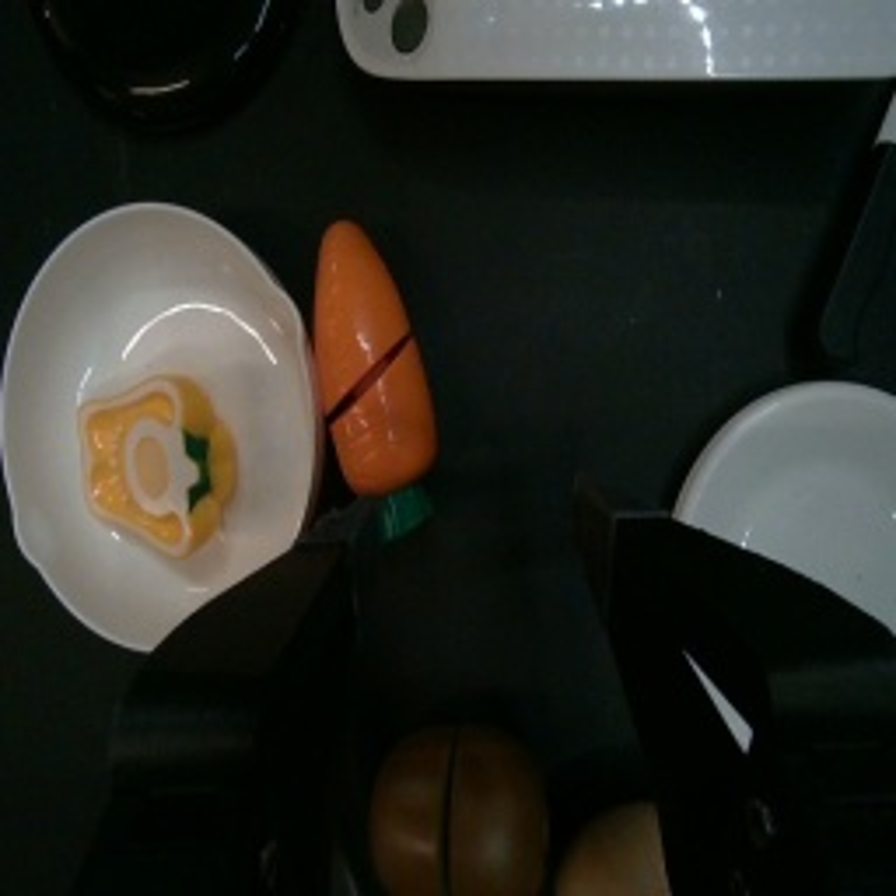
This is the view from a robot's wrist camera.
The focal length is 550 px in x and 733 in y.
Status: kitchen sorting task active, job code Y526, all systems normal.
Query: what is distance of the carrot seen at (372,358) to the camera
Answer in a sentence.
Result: The distance from the camera to the carrot seen at (372,358) comes out to 17.5 cm.
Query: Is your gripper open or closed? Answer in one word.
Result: Open
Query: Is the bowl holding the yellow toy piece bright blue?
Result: No, that bowl is white.
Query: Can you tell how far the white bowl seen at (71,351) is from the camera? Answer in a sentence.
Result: The white bowl seen at (71,351) appears at a camera distance of 20.5 cm.
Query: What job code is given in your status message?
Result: The job code is Y526.
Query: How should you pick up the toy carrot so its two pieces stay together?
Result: Grip it gently across both pieces.
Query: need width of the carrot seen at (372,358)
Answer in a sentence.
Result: The true width of the carrot seen at (372,358) is 3.3 cm.
